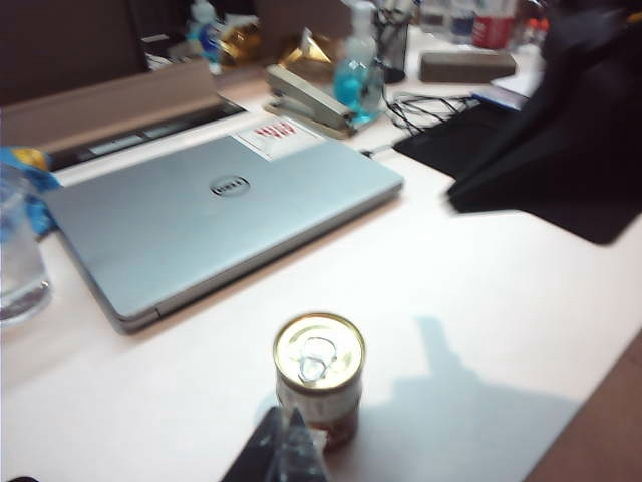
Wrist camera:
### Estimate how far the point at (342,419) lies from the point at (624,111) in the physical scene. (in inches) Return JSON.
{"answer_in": 8.3}

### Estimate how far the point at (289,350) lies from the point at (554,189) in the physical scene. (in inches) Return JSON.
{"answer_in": 6.3}

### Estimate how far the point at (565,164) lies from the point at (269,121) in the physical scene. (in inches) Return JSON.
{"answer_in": 18.9}

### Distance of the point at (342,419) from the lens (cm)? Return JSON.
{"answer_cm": 27.1}

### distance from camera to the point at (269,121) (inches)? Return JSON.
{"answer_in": 24.1}

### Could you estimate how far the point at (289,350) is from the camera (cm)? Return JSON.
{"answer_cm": 26.1}

